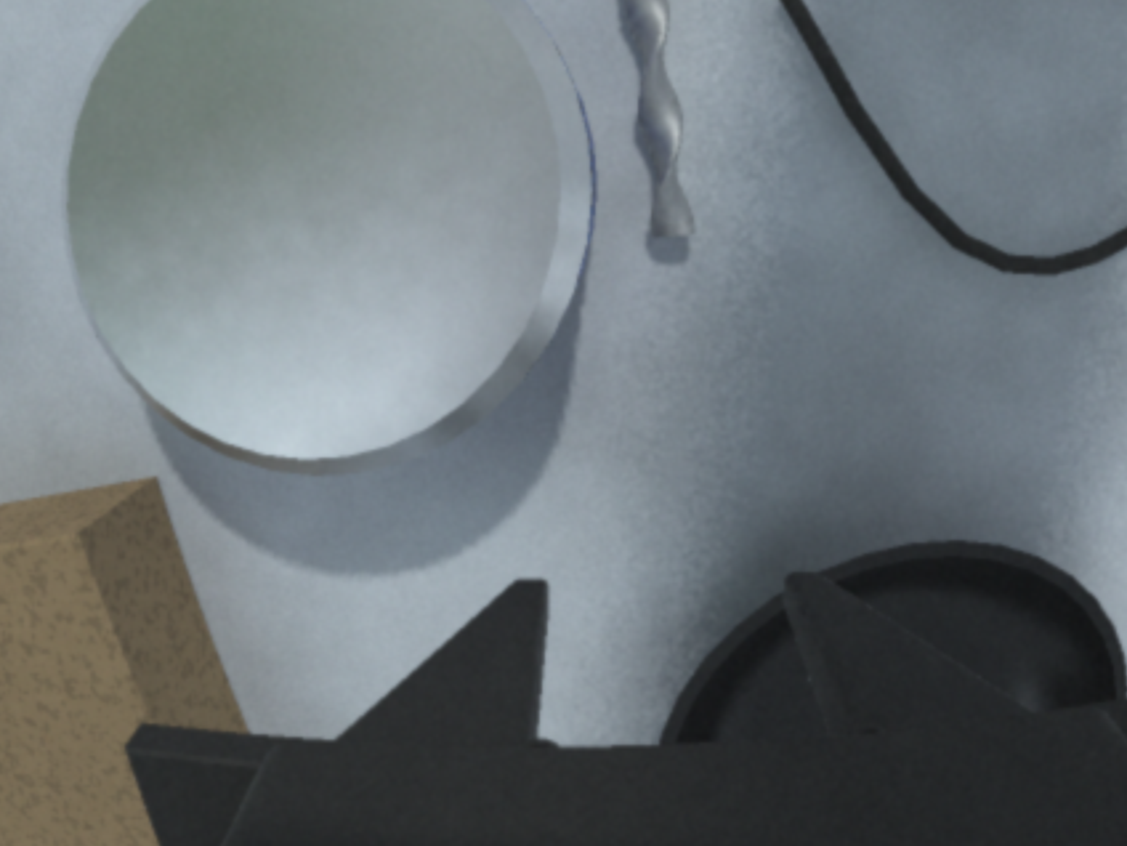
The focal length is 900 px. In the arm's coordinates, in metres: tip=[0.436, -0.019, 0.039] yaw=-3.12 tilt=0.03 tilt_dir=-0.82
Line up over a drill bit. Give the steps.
Drill bit: at (647, 3)
Going straight down, the gripper lands at: (661, 536)
Offset right in the image ≈ -0.002 m
Offset up in the image ≈ 0.095 m
Image right, in the arm's axes = (cos(yaw), sin(yaw)) = (cos(-3.12), sin(-3.12)) = (-1.000, -0.022)
Image up, in the arm's axes = (-sin(yaw), cos(yaw)) = (0.022, -1.000)
Move = offset right * image right + offset up * image up = -0.002 * (-1.000, -0.022) + 0.095 * (0.022, -1.000) = (0.004, -0.095) m
Goal = tip + move = (0.436, -0.019) + (0.004, -0.095) = (0.440, -0.114) m
Distance to move = sqrt(0.004^2 + (-0.095)^2) = 0.095 m
Lined up before the move (within 0.02 m)? 0.095 >= 0.02, so no
